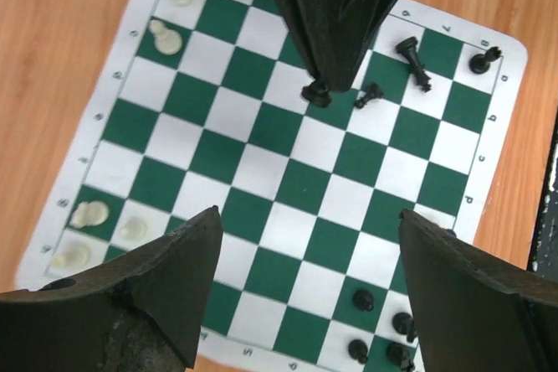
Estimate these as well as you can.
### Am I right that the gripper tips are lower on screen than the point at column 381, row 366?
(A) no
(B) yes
A

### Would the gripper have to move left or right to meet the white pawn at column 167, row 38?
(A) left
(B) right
A

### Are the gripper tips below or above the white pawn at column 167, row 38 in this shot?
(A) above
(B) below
B

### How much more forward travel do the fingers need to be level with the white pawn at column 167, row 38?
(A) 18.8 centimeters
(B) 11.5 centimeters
A

